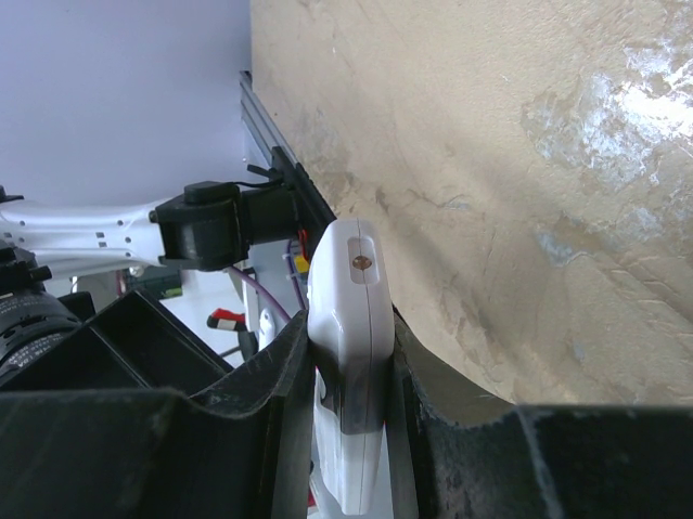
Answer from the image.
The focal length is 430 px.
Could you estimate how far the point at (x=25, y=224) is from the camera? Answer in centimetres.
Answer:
Estimated at 43.5 centimetres.
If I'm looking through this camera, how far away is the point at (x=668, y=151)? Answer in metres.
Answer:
Close to 0.137 metres.
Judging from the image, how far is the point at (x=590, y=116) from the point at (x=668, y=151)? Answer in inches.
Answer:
approx 1.3 inches
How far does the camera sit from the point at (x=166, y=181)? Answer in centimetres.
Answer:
72.7 centimetres, roughly.
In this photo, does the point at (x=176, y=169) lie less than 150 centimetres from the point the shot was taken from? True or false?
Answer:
true
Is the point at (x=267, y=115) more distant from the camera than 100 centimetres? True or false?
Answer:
false
